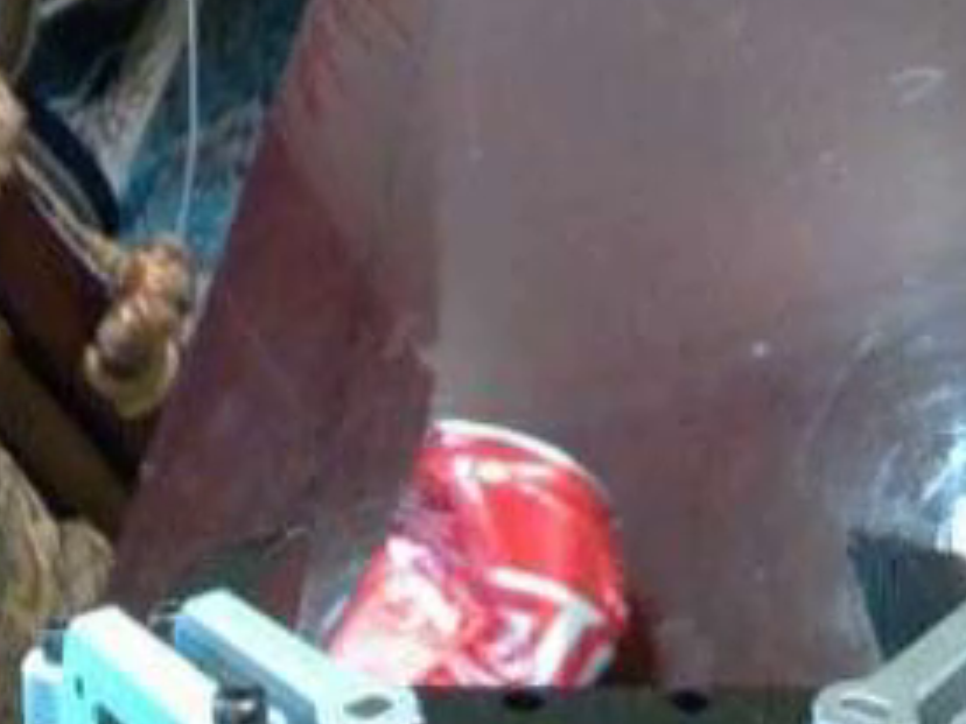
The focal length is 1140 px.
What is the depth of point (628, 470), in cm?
32.5
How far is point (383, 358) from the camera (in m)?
0.41
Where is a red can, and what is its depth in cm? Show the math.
Location: (505, 561)
Endpoints: (390, 524), (622, 639)
Apparent size = sqrt((622 - 390)^2 + (639 - 524)^2) = 259 px
Real size: about 5.9 cm
Distance from the camera = focal length * real size / apparent size = 1140 * 5.9 / 259 = 26.0 cm
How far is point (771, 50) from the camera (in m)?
0.40
